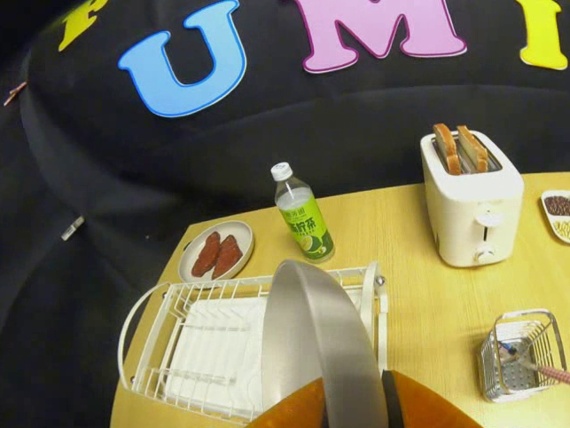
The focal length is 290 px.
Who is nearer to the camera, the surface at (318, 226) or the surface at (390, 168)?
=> The surface at (318, 226)
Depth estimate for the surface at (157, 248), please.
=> Approximately 949 mm
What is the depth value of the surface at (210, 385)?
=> Approximately 366 mm
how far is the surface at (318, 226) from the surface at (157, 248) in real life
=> Approximately 714 mm
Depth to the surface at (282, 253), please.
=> Approximately 555 mm
